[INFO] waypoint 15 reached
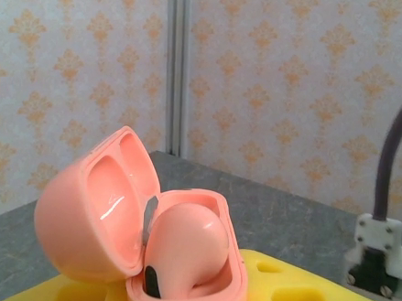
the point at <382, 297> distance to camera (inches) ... 8
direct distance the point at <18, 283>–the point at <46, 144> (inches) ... 10
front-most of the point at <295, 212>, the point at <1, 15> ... point at <1, 15>
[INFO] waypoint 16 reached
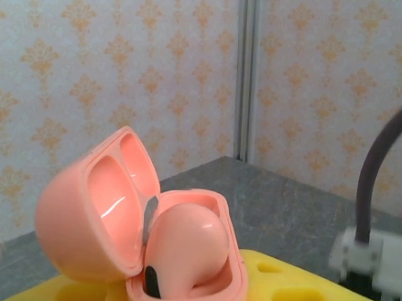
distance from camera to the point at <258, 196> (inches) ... 29
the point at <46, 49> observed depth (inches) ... 21
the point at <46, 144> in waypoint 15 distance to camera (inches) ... 24
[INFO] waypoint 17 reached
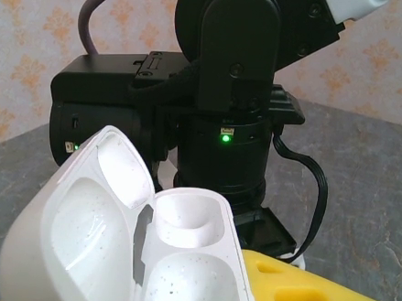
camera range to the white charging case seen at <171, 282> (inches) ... 3
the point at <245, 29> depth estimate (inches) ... 6
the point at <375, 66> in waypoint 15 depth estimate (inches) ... 24
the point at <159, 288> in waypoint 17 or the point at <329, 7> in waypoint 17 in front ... point at <159, 288> in waypoint 17
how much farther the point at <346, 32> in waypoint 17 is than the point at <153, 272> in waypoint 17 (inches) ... 24
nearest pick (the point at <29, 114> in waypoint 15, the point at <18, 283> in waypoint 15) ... point at <18, 283> in waypoint 15
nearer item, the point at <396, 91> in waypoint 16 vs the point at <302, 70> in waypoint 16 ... point at <396, 91> in waypoint 16
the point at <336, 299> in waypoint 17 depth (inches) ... 3
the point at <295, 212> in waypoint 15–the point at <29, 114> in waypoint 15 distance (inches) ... 18
